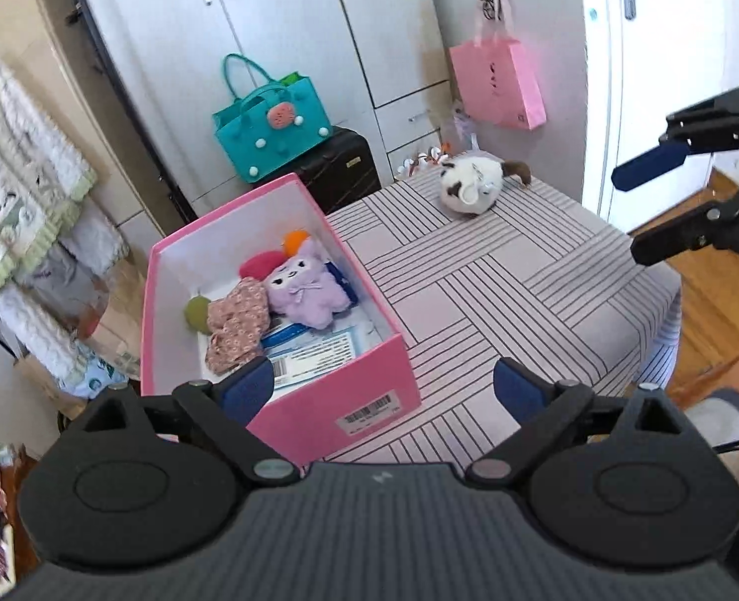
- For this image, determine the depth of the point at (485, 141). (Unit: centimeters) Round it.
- 125 cm.
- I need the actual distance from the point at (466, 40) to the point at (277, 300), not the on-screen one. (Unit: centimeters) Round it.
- 115 cm.
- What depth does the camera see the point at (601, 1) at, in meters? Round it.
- 0.52 m.
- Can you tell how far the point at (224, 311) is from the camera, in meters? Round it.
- 0.37 m.
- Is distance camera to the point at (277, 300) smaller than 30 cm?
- No.
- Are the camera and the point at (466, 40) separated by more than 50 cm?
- Yes.
